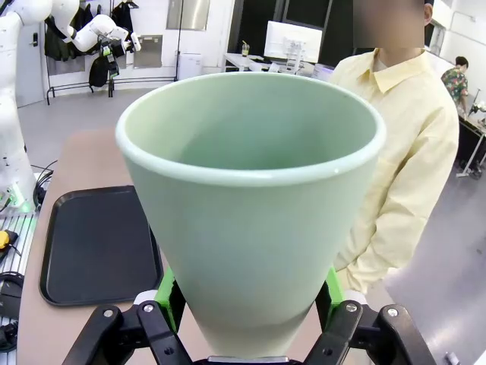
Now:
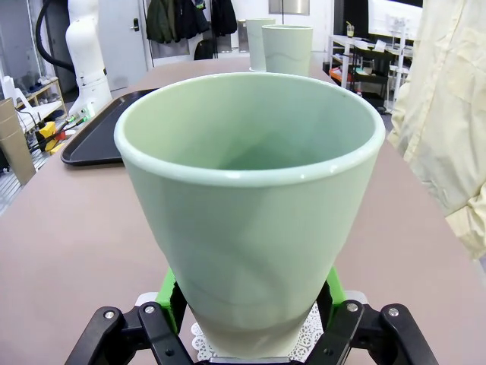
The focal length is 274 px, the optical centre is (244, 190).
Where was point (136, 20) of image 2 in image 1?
[35, 34]
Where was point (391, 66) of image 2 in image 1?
hidden
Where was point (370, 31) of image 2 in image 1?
[266, 54]
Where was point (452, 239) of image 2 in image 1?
hidden
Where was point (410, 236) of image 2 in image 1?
[302, 335]
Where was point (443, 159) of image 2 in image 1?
hidden
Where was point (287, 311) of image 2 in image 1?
on the gripper
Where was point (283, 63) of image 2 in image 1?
hidden
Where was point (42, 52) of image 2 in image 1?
out of view
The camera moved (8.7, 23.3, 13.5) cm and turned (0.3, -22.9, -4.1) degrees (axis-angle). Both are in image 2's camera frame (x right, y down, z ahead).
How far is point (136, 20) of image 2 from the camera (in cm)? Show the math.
In image 1: (35, 34)
Lens distortion: too large to triangulate
Depth ≈ 330.7 cm
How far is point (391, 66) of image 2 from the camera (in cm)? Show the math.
In image 1: hidden, so can't triangulate
Depth ≈ 248.6 cm
